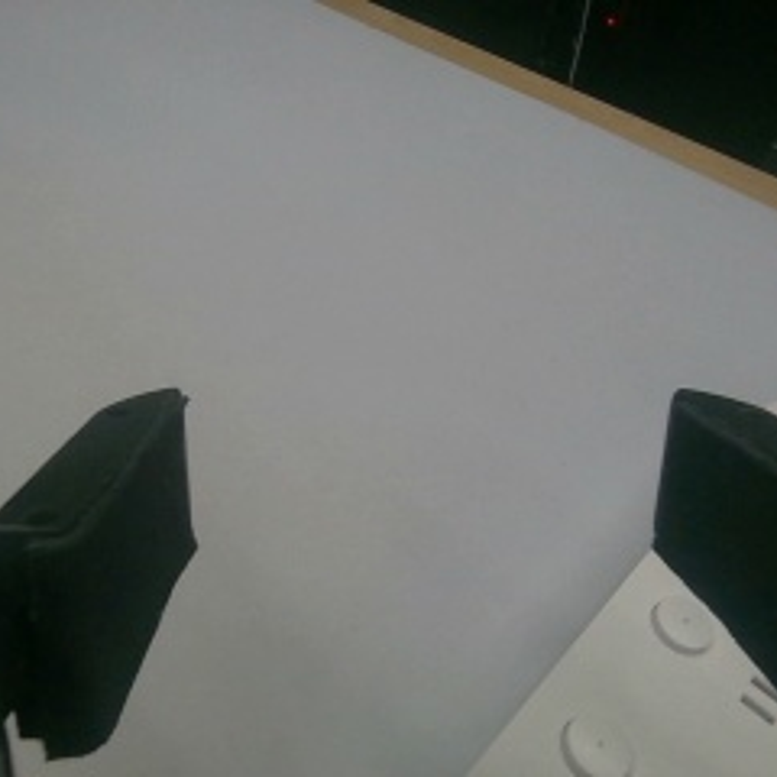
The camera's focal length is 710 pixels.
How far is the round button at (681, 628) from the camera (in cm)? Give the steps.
Actual size ≈ 1.4 cm
Opposite edges: (681, 597), (681, 652)
Apparent size = 652 - 597 = 55 px
Distance = focal length * actual size / apparent size = 710 * 1.4 / 55 = 18.1 cm
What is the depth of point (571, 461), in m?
0.248
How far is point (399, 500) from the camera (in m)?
0.228
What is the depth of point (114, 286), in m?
0.291
